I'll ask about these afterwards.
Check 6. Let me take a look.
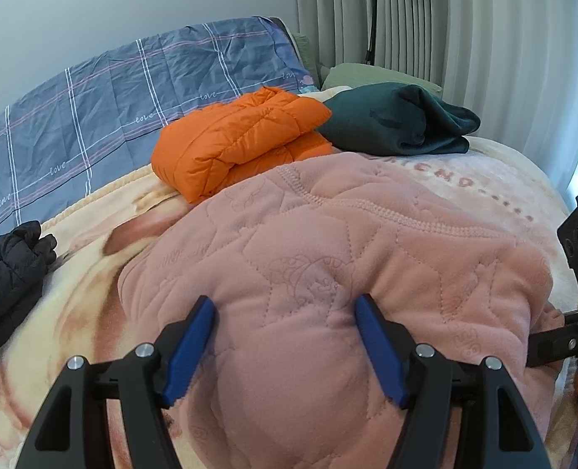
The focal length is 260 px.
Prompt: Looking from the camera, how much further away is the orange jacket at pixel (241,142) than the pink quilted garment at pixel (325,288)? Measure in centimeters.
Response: About 18.3 centimetres.

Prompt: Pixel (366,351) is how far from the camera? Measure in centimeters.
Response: Somewhere near 9.6 centimetres.

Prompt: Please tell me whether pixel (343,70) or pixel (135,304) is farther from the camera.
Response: Pixel (343,70) is the farther one.

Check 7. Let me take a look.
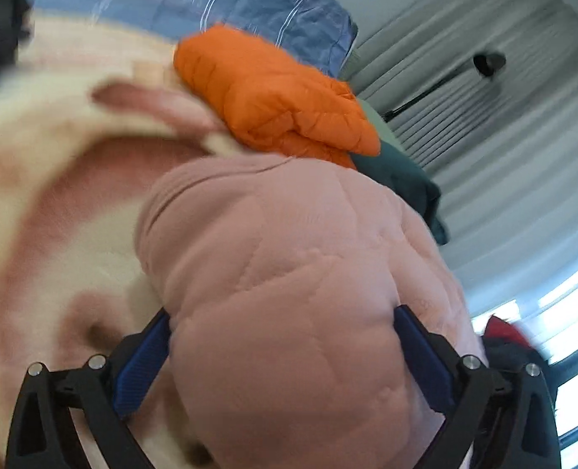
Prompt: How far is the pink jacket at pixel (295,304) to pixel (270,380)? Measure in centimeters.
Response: My estimate is 2.6 centimetres.

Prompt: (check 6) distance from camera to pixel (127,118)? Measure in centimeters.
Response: Pixel (127,118) sits about 71.2 centimetres away.

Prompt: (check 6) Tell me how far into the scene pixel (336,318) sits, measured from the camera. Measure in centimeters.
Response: Pixel (336,318) sits about 10.7 centimetres away.

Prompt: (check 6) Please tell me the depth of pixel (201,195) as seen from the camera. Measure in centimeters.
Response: Around 29.1 centimetres.

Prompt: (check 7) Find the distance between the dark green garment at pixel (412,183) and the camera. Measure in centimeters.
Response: Roughly 39.8 centimetres from the viewpoint.

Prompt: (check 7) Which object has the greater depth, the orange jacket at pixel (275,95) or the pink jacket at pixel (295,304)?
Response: The orange jacket is the farther one.

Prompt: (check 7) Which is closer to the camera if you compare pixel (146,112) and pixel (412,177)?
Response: I'd say pixel (146,112).

